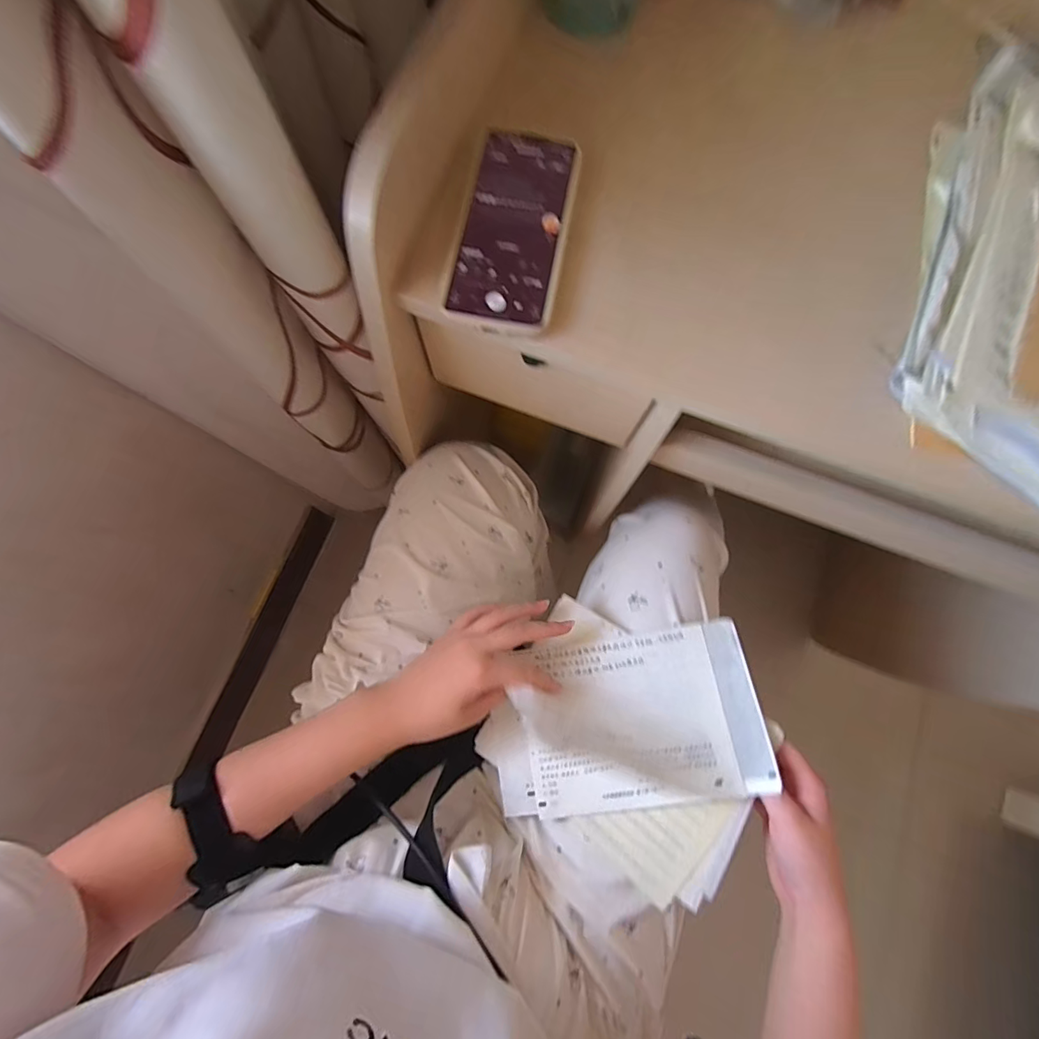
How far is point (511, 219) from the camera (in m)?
0.336
